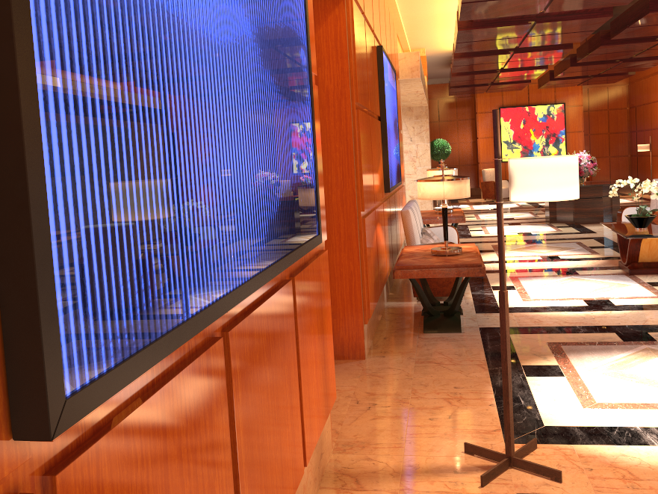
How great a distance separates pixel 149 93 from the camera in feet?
3.92

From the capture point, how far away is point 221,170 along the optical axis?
5.17ft

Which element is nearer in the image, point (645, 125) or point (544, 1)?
point (544, 1)

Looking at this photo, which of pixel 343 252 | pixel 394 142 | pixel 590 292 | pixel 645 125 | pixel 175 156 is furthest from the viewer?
pixel 645 125

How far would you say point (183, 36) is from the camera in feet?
4.47

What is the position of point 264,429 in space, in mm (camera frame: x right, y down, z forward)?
(-197, 558, 2065)

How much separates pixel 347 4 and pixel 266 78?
291cm

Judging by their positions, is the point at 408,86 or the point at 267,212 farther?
the point at 408,86

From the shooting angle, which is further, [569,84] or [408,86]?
[569,84]

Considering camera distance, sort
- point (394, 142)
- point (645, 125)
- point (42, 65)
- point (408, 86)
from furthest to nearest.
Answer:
point (645, 125) > point (408, 86) > point (394, 142) > point (42, 65)

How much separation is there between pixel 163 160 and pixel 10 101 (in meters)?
0.45

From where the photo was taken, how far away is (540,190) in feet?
9.34

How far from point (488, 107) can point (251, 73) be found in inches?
791

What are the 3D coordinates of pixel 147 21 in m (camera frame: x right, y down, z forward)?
(-0.33, -0.41, 1.19)

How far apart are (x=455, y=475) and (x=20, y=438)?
257 cm

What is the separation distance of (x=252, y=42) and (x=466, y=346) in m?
3.75

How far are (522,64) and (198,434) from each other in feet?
45.3

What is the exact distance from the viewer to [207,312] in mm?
1437

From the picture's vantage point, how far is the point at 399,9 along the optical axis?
1187cm

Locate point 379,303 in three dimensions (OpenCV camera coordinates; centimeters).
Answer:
(47, 52, 616)

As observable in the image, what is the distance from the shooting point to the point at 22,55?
2.68 feet

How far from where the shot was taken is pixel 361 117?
4.90 meters

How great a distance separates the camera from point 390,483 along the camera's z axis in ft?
10.1
